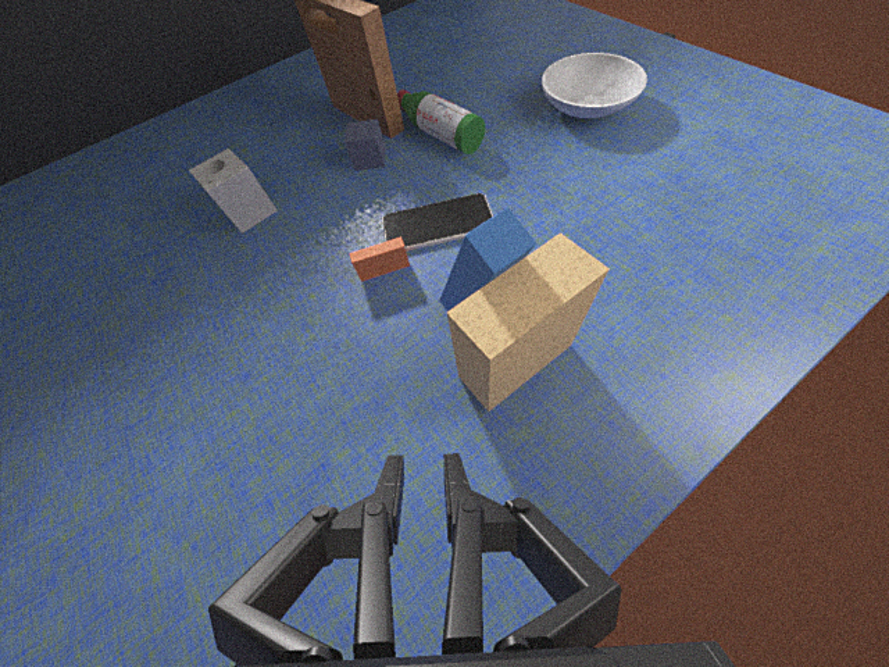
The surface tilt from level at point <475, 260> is 89 degrees.
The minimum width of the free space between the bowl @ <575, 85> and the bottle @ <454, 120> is 111 millimetres.
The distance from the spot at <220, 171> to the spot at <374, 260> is 263 millimetres.
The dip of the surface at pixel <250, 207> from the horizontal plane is 90 degrees.
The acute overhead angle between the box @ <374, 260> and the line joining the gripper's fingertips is 16 degrees.
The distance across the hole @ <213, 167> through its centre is 31 millimetres.
